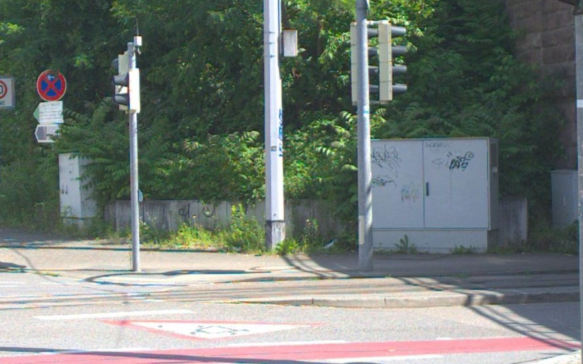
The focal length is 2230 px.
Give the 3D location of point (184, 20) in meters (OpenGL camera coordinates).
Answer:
(-1.82, 2.74, -38.12)

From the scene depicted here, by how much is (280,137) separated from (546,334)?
17165 millimetres

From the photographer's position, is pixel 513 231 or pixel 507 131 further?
pixel 507 131

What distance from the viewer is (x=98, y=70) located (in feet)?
136

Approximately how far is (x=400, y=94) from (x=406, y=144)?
3230 mm

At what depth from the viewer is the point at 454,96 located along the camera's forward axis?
37.4 meters

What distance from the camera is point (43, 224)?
39.7m

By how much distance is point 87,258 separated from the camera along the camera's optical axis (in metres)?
33.5

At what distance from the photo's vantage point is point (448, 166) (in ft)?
113

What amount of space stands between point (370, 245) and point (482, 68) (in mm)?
4059

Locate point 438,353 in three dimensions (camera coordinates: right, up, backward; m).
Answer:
(1.23, -1.43, -18.78)

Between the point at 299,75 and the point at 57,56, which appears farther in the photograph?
the point at 57,56

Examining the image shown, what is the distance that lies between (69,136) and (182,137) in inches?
79.7

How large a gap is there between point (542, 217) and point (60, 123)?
10.9 meters

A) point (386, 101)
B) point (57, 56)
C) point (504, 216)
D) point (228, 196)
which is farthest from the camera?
point (57, 56)

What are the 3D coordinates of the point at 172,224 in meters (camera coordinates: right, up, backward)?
(-1.96, -0.69, -36.69)

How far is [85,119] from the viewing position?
135 feet

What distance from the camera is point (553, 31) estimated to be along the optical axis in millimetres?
37451

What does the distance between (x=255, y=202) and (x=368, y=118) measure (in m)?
2.61

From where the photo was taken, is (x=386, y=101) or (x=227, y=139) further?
(x=227, y=139)

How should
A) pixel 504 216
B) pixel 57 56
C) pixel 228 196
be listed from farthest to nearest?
1. pixel 57 56
2. pixel 228 196
3. pixel 504 216

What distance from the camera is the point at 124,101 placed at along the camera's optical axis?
3763cm

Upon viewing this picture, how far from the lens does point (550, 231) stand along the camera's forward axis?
114 ft
